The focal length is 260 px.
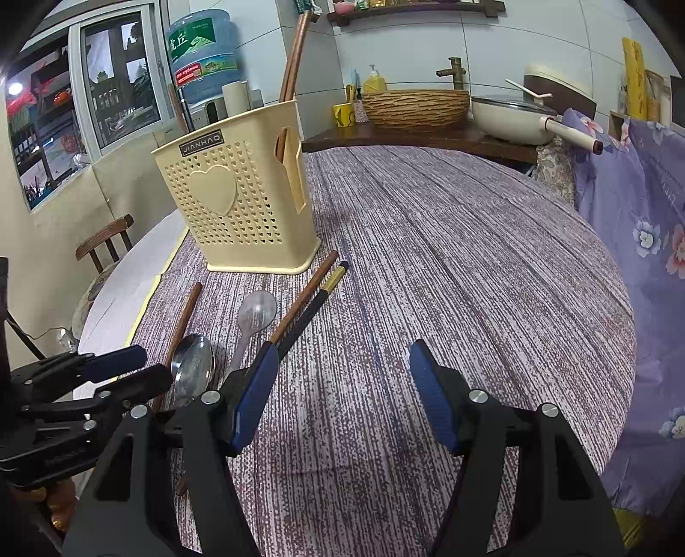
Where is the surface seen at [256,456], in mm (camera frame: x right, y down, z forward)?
(-51, 107, 124)

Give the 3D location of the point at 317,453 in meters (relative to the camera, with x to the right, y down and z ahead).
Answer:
(-0.015, 0.099, 0.124)

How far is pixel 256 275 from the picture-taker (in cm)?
26.2

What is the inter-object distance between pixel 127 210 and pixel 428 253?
1.059 m

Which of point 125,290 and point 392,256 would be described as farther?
point 125,290

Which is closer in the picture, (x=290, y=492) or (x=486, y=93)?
(x=290, y=492)

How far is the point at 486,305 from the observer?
18.5cm

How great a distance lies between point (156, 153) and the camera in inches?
7.30

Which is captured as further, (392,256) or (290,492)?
(392,256)

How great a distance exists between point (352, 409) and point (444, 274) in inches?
5.51

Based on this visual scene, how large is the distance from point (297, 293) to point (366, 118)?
101.8cm

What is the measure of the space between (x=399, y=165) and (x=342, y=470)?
19.25 inches

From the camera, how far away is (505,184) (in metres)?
0.355

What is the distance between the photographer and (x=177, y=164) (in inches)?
7.57

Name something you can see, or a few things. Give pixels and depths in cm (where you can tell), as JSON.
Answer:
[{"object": "wooden chair", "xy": [107, 239]}, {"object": "pan", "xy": [513, 115], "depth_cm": 48.5}, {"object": "basket bowl", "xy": [415, 107], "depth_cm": 63.7}, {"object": "round table", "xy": [471, 256], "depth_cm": 23.2}]

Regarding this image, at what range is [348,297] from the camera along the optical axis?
0.217 m

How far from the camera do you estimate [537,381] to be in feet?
0.417

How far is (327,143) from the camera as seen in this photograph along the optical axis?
0.807 m
